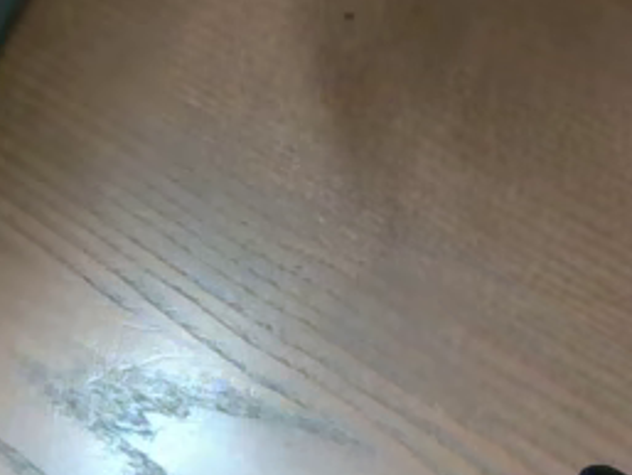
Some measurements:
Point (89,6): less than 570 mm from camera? Yes.
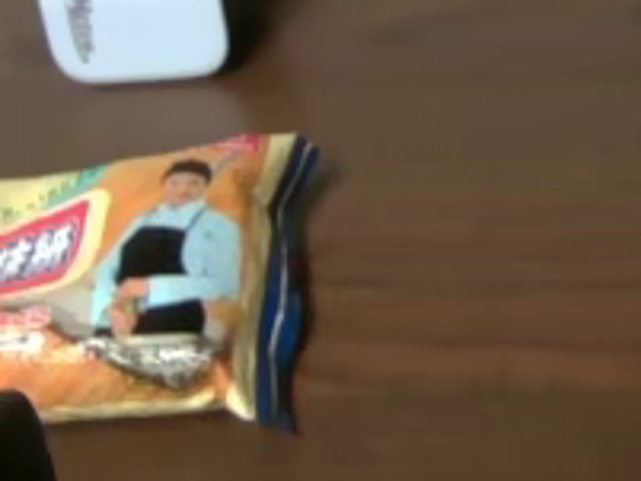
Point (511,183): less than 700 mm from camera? Yes.
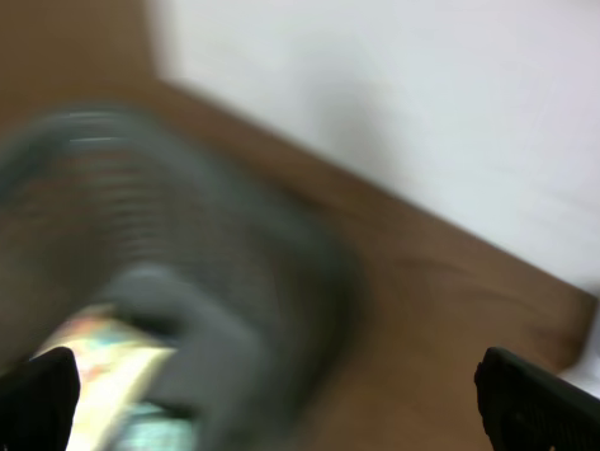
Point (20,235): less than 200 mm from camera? No.
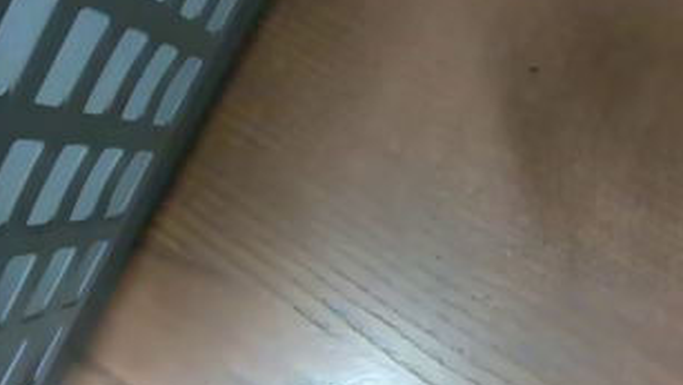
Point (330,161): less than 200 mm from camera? No.
